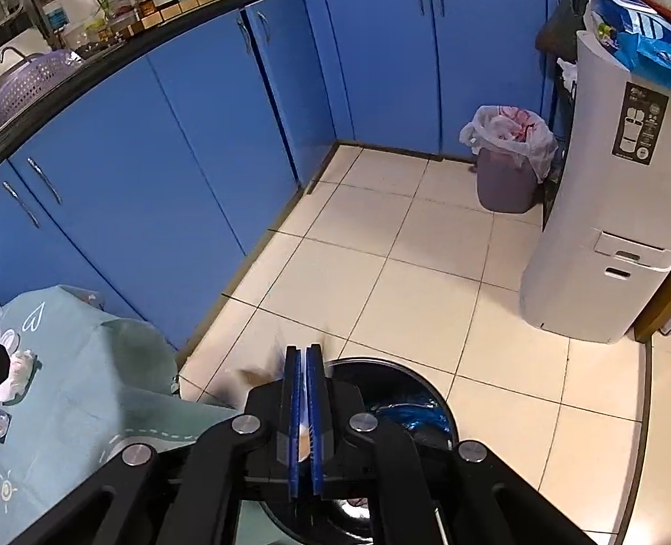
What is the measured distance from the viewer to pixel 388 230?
1.132 metres

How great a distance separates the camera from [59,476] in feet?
0.627

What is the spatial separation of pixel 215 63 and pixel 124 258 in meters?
0.538

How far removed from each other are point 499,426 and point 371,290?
51.3cm

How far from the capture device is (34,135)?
40.3 centimetres

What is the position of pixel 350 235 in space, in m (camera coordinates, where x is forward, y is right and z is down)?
(1.143, 0.049, -0.120)

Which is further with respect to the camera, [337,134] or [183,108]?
[337,134]

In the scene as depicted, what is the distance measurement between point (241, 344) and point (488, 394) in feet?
2.197

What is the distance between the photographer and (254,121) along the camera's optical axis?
953 millimetres

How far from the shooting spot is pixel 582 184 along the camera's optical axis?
0.519 m

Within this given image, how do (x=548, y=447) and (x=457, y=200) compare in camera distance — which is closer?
(x=548, y=447)

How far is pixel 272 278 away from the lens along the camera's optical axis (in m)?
1.078

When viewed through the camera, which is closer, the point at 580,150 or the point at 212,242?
the point at 580,150

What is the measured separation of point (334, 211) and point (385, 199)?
187mm

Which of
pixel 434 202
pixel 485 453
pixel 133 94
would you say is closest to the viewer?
pixel 485 453

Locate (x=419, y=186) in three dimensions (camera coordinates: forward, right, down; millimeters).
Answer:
(1244, 315, -314)

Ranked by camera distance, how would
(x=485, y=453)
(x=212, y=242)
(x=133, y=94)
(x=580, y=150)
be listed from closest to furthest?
(x=485, y=453) < (x=580, y=150) < (x=133, y=94) < (x=212, y=242)

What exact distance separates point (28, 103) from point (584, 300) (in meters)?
1.344

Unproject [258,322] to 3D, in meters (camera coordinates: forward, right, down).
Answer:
(0.983, -0.221, 0.145)

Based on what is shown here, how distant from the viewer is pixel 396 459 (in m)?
0.067

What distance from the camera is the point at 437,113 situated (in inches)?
45.28

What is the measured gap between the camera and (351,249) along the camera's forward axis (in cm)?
110.1

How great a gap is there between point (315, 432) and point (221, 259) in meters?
0.967
